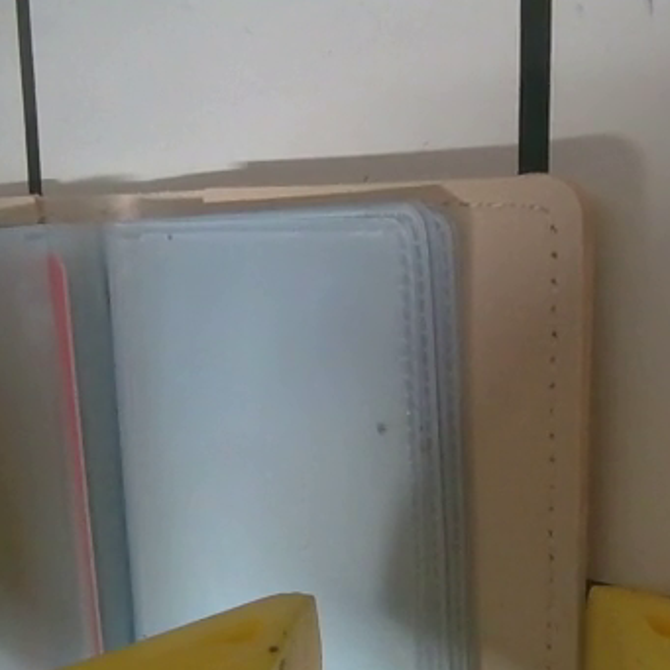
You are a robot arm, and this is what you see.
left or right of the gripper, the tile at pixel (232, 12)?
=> left
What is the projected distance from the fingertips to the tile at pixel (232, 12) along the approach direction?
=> 55 mm
